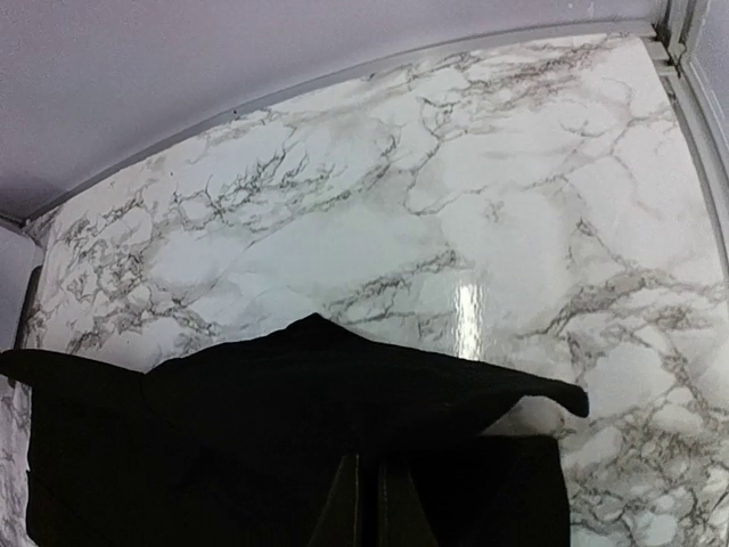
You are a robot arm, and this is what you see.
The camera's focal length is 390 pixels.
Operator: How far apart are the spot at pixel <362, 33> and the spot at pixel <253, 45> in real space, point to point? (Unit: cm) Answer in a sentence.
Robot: A straight line from the spot at pixel <362, 33> to the spot at pixel <253, 45> would be 10.1cm long.
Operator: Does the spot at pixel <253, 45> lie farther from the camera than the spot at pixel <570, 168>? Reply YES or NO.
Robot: YES
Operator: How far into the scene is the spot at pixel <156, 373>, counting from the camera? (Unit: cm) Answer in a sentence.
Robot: The spot at pixel <156, 373> appears at a camera distance of 31.5cm.
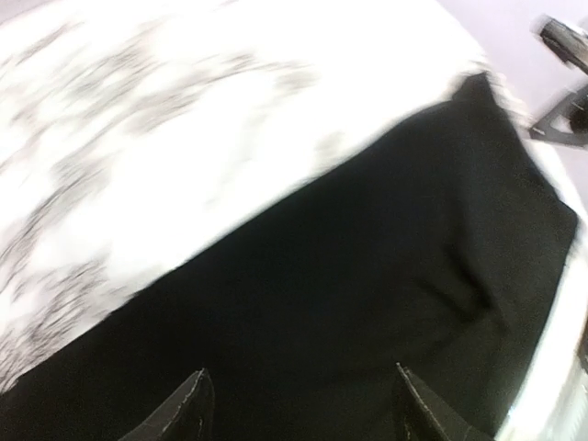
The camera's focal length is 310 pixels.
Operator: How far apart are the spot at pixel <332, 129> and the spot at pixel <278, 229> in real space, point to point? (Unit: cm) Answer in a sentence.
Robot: A straight line from the spot at pixel <332, 129> to the spot at pixel <278, 229> would be 10.0cm long.
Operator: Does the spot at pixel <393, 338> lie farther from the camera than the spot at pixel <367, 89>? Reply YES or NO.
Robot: NO
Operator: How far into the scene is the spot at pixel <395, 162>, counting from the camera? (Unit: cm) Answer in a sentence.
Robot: The spot at pixel <395, 162> appears at a camera distance of 24.4cm.
